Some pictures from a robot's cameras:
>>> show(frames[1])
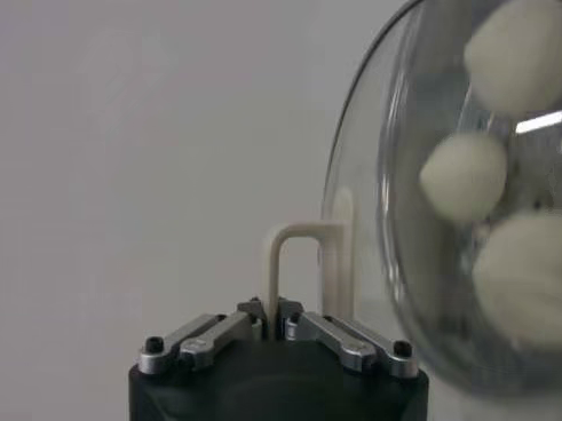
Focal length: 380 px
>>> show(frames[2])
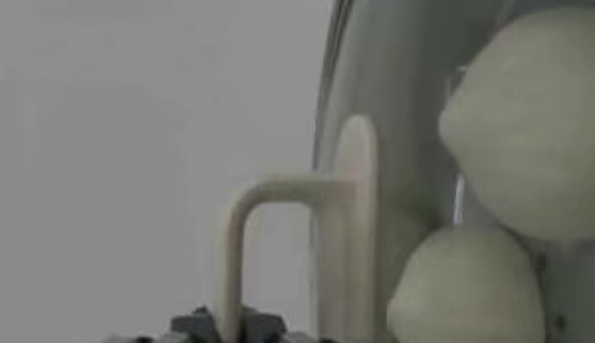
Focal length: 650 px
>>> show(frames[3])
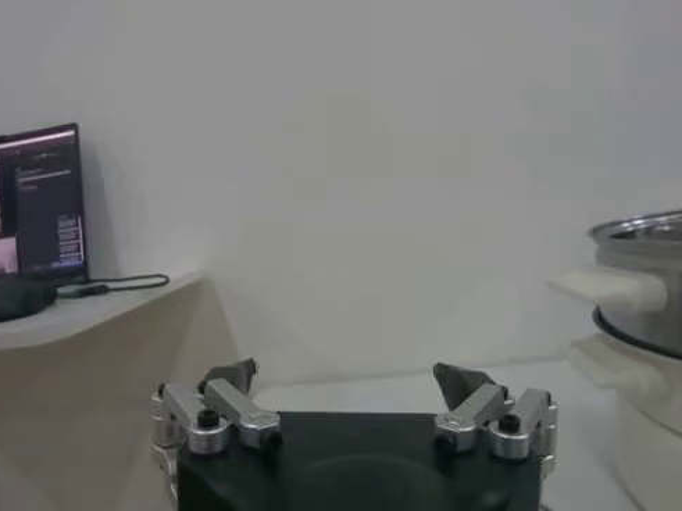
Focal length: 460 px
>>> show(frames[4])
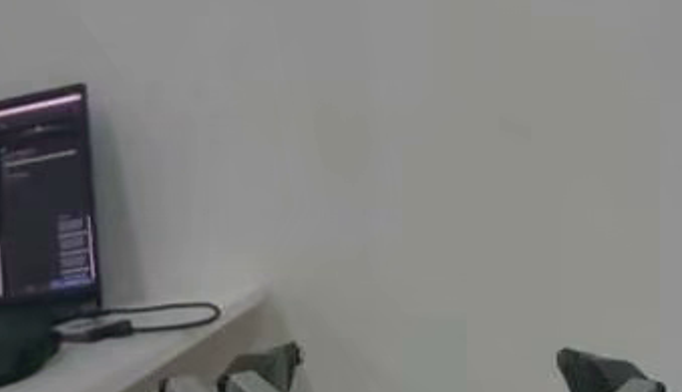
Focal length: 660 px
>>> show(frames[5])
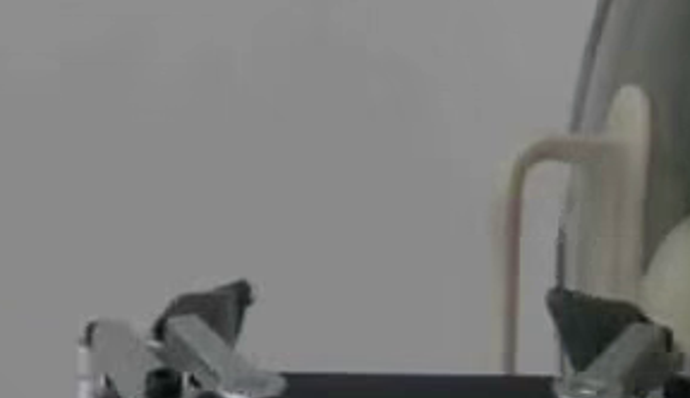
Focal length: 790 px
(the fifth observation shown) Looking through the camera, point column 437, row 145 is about 590 mm away.
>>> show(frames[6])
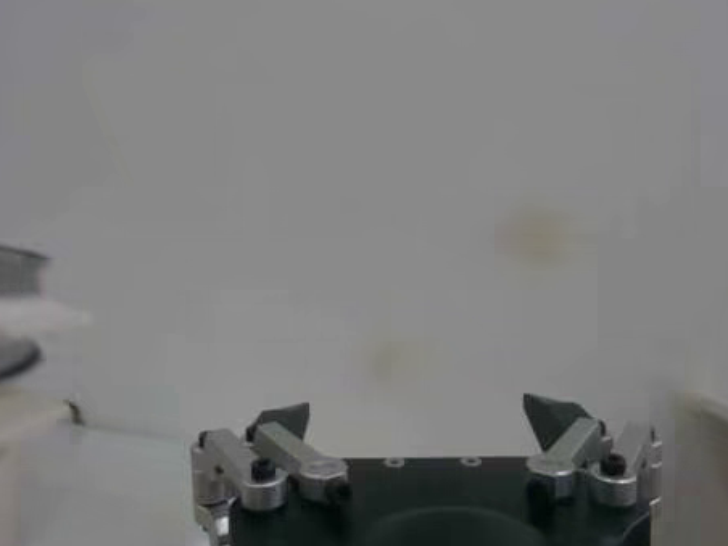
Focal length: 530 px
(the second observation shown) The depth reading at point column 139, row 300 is 502 mm.
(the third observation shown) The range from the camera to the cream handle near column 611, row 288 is 307 mm.
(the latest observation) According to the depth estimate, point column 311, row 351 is 656 mm from the camera.
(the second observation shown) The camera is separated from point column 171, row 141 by 509 mm.
